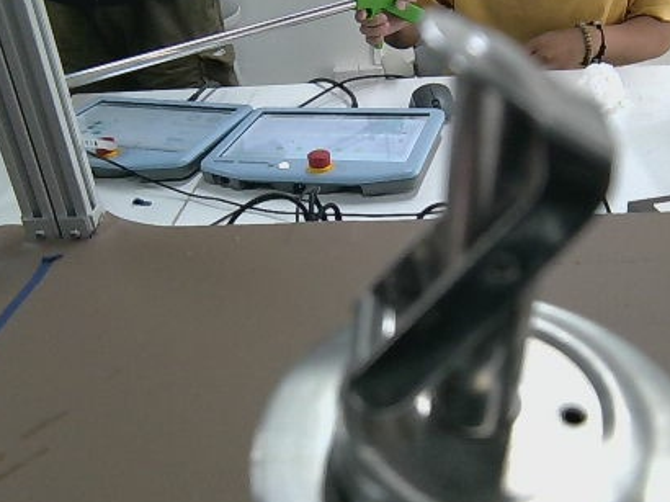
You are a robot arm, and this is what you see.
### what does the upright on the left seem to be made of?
it looks like it's made of aluminium.

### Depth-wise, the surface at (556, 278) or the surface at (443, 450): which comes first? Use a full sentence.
Of the surface at (443, 450) and the surface at (556, 278), the one nearer the lens is the surface at (443, 450).

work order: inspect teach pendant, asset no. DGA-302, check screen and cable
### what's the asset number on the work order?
it's DGA-302

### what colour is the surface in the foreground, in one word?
brown

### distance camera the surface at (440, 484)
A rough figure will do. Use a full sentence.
In this image, the depth of the surface at (440, 484) is roughly 15 centimeters.

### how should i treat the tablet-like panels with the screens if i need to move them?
gently, minding the cables and screens

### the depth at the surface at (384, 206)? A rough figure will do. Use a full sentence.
The photo places the surface at (384, 206) at a depth of 90 centimeters.

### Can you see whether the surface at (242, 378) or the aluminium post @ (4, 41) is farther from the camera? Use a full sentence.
Between the aluminium post @ (4, 41) and the surface at (242, 378), the one that lies farther from the camera is the aluminium post @ (4, 41).

